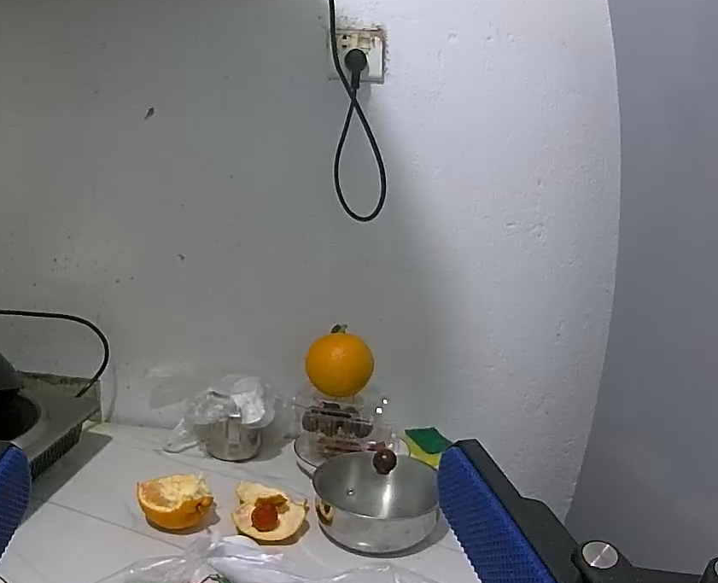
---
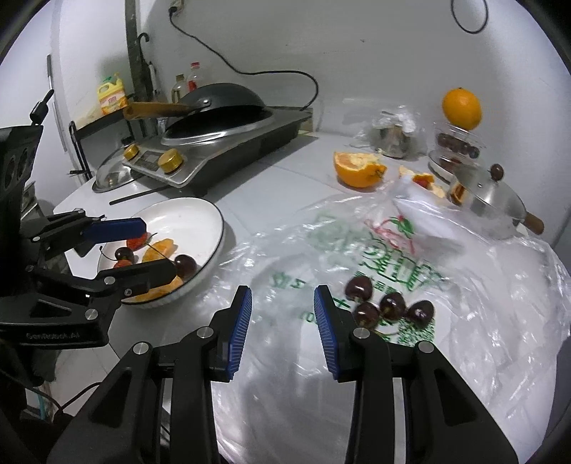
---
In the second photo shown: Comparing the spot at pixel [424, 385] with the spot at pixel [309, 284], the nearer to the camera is the spot at pixel [424, 385].
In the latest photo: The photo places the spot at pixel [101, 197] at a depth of 433 mm.
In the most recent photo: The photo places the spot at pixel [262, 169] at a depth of 432 mm.
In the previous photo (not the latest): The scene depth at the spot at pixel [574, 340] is 905 mm.
